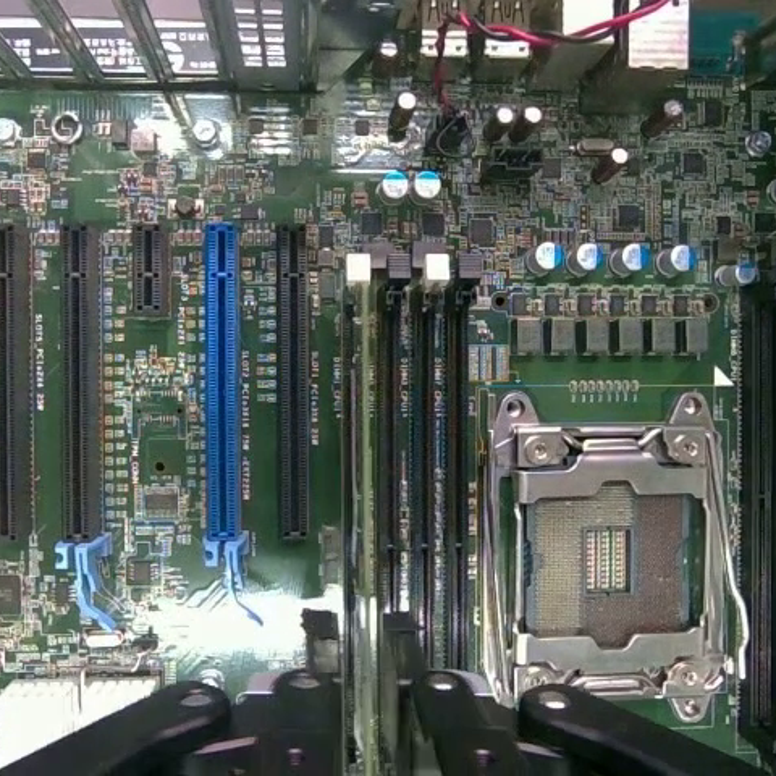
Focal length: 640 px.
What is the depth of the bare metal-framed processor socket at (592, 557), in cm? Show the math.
Real size ≈ 7.7 cm
Endpoints: (484, 557), (731, 557)
Apparent size = 731 - 484 = 247 px
Depth = focal length × real size / apparent size = 640 × 7.7 / 247 = 20.0 cm
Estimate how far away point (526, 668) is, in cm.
19.3
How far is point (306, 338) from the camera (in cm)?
19.1
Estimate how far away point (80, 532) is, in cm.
18.4
